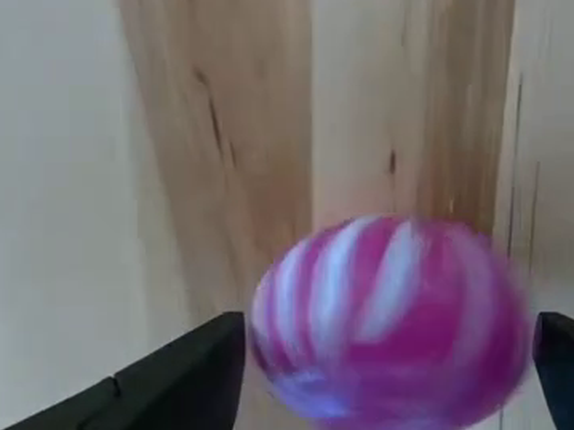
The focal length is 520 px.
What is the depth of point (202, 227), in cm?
12.9
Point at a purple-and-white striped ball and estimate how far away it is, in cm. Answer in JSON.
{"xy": [390, 330], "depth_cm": 8.7}
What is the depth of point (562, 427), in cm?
9.8
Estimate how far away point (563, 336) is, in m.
0.10
